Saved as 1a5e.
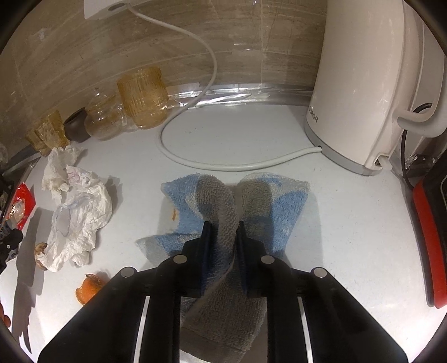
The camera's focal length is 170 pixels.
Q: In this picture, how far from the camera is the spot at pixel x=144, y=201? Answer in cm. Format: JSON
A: {"estimate_cm": 16.1}
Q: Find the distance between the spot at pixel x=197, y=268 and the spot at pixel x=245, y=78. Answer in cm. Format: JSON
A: {"estimate_cm": 29.2}
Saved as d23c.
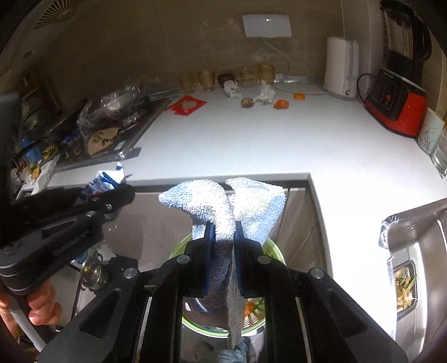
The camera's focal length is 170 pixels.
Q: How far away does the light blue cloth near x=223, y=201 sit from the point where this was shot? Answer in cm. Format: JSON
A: {"estimate_cm": 11.6}
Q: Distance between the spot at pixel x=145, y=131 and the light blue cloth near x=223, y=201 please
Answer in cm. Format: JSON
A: {"estimate_cm": 47.2}
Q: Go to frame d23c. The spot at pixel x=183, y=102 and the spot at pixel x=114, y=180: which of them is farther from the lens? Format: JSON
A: {"estimate": "spot at pixel x=183, y=102"}
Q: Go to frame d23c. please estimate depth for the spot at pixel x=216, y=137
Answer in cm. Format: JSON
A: {"estimate_cm": 38.0}
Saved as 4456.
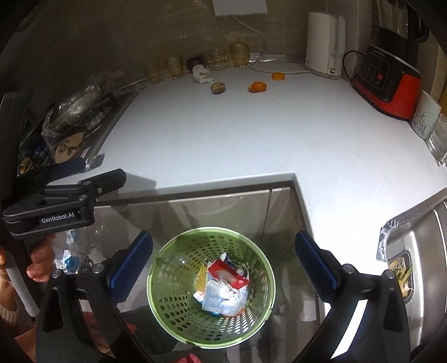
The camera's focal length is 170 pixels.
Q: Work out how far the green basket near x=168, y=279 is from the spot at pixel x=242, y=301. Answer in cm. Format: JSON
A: {"estimate_cm": 22.5}
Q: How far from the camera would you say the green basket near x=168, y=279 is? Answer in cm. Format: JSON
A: {"estimate_cm": 36.1}
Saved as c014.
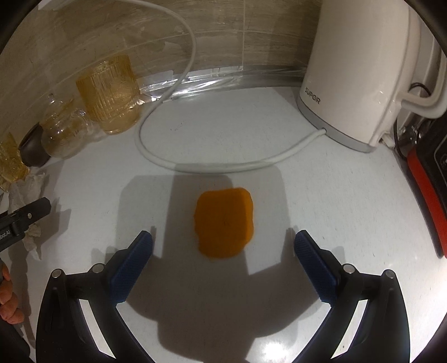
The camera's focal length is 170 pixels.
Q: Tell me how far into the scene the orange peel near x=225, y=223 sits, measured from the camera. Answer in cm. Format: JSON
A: {"estimate_cm": 10.7}
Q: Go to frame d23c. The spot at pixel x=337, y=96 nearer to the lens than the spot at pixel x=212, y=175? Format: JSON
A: {"estimate": false}
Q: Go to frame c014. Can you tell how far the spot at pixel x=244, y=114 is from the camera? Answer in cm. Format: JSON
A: {"estimate_cm": 19.6}
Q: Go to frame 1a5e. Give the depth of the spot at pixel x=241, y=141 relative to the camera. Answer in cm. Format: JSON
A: {"estimate_cm": 20.9}
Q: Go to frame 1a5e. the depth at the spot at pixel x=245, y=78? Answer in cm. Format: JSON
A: {"estimate_cm": 25.5}
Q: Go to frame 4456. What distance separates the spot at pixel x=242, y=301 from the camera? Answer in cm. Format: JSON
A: {"estimate_cm": 41.5}
